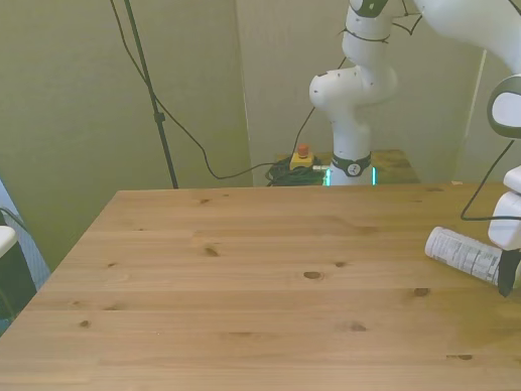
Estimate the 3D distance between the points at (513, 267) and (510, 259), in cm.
1.3
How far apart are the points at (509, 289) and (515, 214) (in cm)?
14.5
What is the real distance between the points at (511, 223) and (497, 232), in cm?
2.5
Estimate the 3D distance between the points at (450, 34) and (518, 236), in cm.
36.1
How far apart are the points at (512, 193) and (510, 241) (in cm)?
6.5
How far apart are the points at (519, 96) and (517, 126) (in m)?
0.041
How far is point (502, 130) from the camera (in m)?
0.574
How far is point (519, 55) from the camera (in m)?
0.652
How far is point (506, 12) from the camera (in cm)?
63.0
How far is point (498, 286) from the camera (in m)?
0.620
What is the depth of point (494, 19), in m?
0.634
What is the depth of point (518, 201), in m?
0.526
